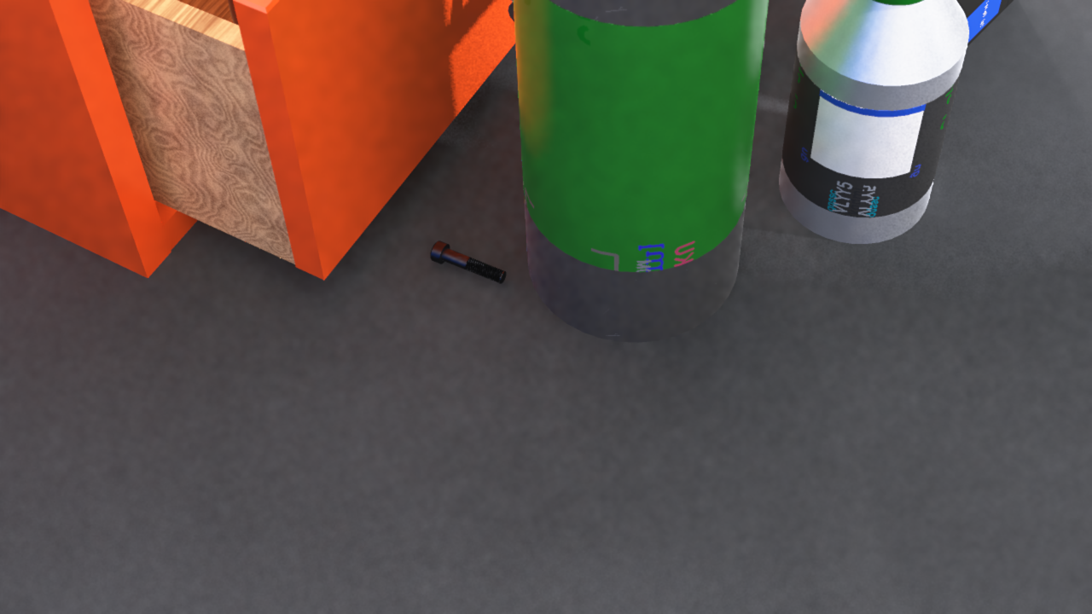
### Estimate how far the bolt seen at 465,262 lies from pixel 810,201 in the physical scene. Answer in meters.
My estimate is 0.125 metres.

### What's the camera depth reading for pixel 113,25 (meters)?
Looks like 0.528 metres.

### The bolt seen at 465,262 is how far from the camera (meters)?
About 0.592 metres.

### pixel 622,286 further from lens than pixel 678,81
(Y/N)
Y

### Need to know if pixel 216,8 is further from the camera than pixel 40,85. (Y/N)
Y

### Is pixel 463,262 less than 0.9 metres out from the lens? (Y/N)
Y

### Given 1 metre, is pixel 810,201 nearer the camera than that? (Y/N)
Y

